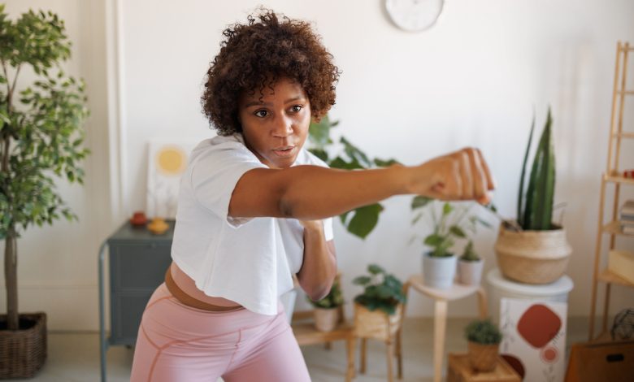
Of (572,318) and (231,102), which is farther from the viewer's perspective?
(572,318)

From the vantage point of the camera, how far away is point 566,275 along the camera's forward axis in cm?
336

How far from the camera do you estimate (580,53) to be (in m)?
3.43

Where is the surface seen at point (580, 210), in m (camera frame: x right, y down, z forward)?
(1.44, 0.10, 3.57)

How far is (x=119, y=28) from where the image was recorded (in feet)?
10.4

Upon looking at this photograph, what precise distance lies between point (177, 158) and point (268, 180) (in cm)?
240

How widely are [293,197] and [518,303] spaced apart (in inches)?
88.7

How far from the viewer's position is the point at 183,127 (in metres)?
3.33

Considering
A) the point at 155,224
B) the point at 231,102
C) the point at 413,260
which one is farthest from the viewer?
the point at 413,260

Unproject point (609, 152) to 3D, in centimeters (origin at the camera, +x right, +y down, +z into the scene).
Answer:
(140, -19, 313)

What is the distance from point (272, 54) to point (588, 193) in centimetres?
283

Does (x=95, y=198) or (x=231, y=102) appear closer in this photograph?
(x=231, y=102)

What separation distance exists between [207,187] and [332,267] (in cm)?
52

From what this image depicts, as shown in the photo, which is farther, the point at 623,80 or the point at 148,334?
the point at 623,80

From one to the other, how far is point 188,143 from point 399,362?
58.9 inches

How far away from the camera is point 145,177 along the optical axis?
335 cm

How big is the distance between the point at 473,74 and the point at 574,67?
0.53 m

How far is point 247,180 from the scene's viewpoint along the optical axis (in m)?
1.01

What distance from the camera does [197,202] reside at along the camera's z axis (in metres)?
1.25

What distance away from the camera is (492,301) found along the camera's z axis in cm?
320

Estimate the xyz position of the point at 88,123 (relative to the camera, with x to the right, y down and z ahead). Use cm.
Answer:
(-116, -34, 331)

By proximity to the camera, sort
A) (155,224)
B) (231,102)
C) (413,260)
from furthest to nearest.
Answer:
(413,260) → (155,224) → (231,102)

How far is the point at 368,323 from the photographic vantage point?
2881 millimetres
